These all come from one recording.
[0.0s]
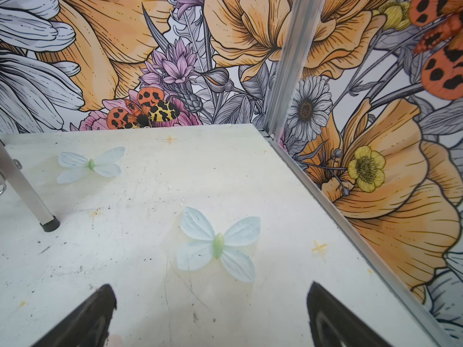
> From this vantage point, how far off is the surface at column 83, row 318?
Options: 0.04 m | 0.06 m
0.06 m
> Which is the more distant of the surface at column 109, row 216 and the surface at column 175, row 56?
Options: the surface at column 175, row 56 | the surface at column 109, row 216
the surface at column 175, row 56
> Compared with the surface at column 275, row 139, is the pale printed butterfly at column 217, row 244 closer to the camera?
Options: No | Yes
Yes
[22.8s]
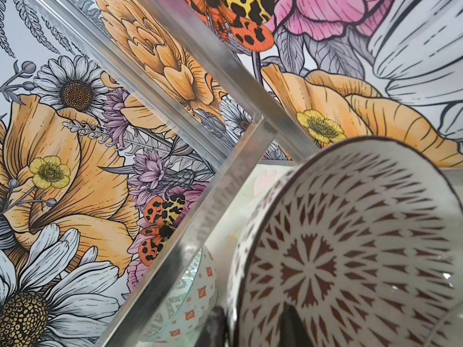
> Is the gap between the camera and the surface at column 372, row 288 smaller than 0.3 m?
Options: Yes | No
Yes
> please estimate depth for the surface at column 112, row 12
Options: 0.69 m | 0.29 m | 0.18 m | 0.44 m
0.44 m
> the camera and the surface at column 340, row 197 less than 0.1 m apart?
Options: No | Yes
No
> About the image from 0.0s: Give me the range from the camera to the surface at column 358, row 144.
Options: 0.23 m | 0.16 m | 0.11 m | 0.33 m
0.33 m
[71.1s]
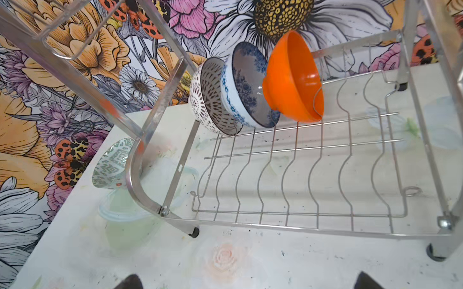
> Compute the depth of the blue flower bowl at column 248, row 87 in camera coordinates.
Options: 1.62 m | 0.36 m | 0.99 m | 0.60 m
0.36 m
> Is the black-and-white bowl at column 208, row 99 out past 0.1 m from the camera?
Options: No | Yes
Yes
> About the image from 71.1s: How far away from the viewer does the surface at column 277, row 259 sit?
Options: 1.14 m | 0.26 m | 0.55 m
0.26 m
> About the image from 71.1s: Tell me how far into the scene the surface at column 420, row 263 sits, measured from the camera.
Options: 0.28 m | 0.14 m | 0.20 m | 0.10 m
0.20 m
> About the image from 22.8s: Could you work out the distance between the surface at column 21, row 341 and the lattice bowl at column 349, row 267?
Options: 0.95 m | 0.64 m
0.64 m
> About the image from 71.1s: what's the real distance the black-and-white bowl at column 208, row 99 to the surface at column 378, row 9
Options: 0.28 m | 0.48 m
0.28 m
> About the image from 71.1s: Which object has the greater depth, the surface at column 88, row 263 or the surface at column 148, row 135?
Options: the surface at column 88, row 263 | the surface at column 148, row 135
the surface at column 88, row 263
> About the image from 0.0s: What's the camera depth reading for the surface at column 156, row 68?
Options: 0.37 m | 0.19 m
0.37 m
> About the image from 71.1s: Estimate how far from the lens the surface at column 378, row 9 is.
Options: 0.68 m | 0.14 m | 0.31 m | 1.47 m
0.31 m
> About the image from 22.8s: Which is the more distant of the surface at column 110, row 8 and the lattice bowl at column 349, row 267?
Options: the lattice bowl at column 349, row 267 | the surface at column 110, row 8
the surface at column 110, row 8
